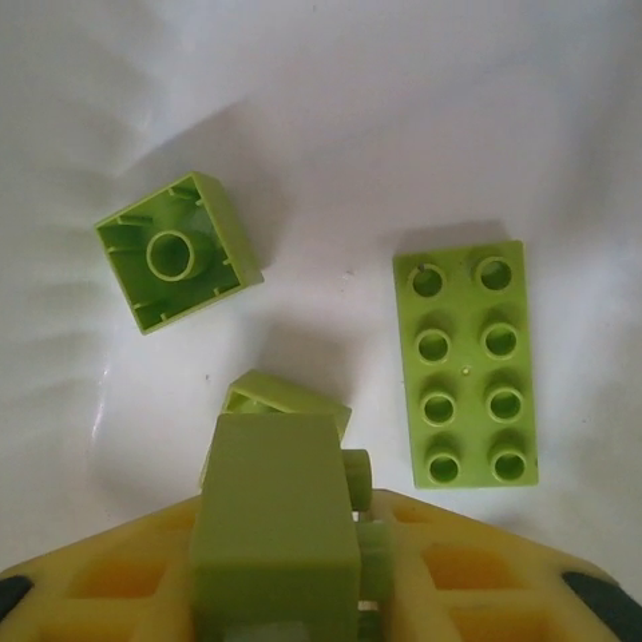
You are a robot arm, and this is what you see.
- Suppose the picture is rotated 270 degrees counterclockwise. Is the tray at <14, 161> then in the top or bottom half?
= top
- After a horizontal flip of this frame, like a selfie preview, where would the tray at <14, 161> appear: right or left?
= right
